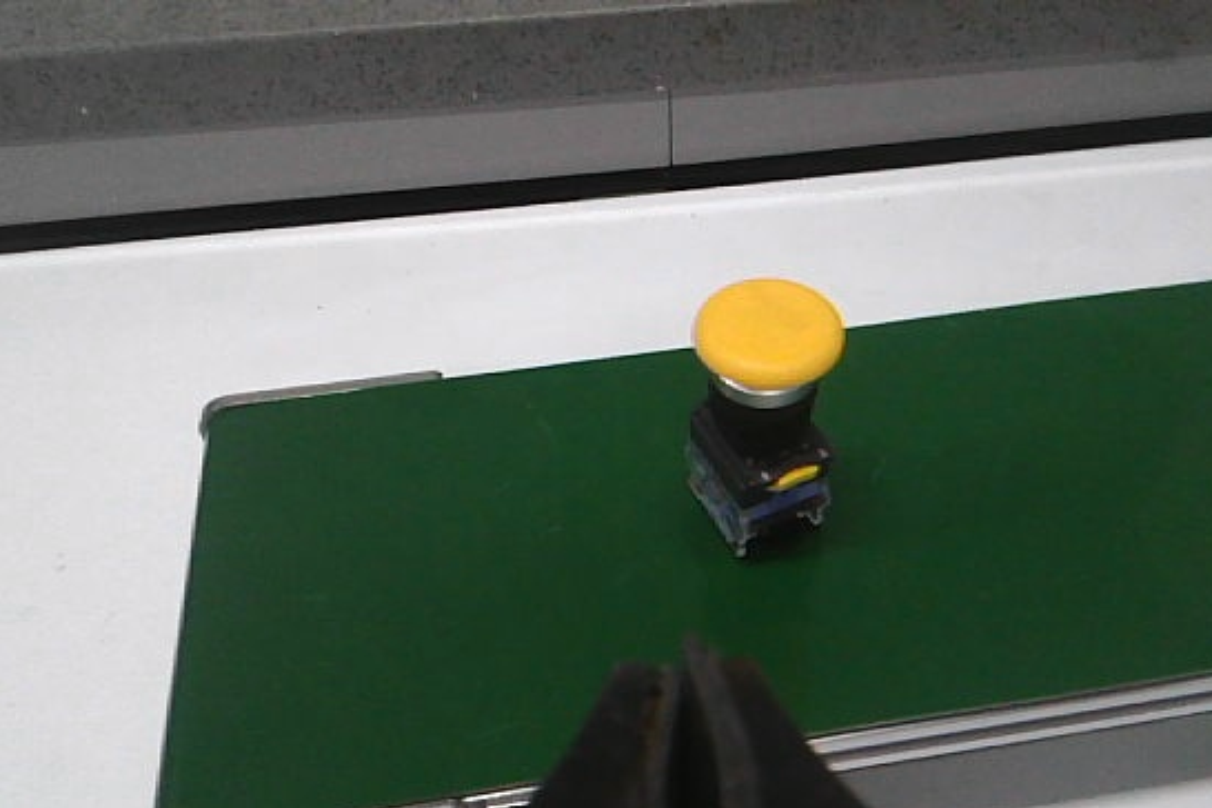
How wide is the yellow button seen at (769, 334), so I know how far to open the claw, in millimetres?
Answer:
Approximately 36 mm.
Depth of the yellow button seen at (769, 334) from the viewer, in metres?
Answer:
It's about 0.262 m away.
